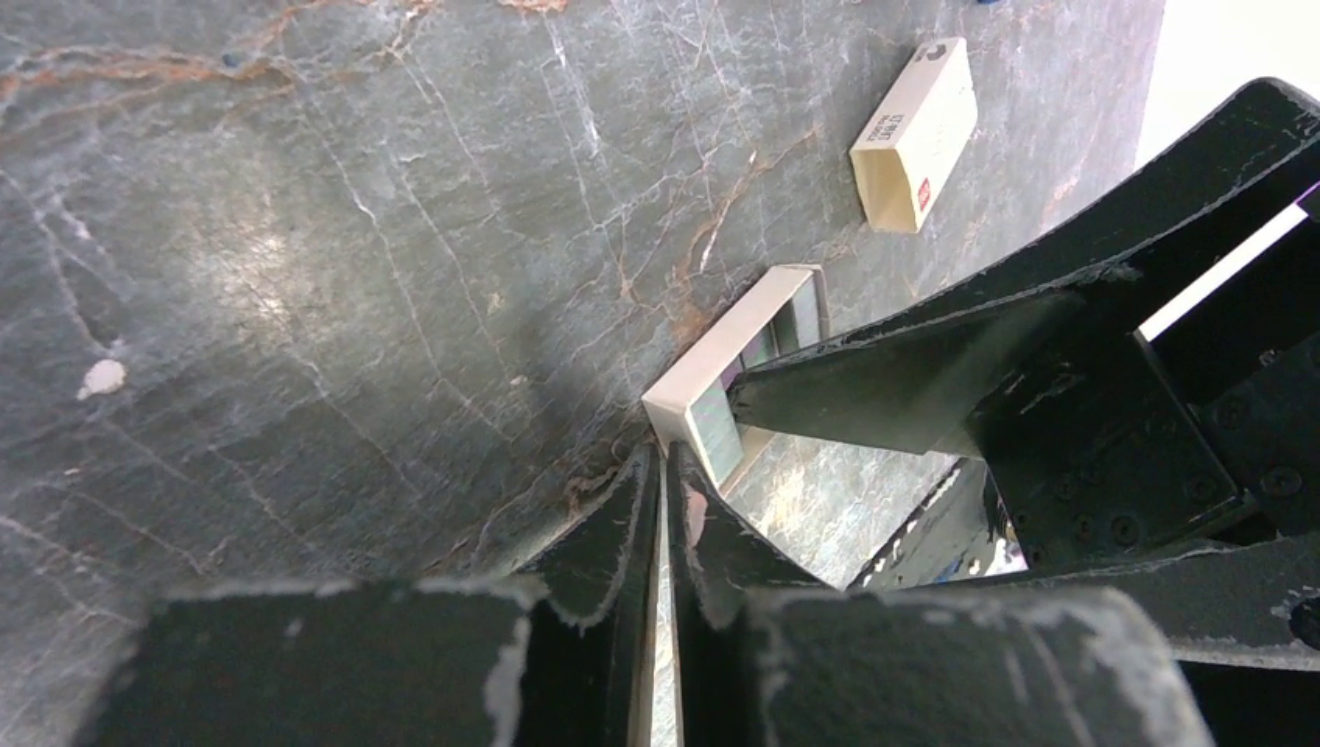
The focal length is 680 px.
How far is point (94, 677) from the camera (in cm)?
8.1
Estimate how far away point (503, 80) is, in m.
0.11
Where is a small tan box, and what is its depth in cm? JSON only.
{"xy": [917, 114], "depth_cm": 19.0}
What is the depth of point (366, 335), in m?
0.10
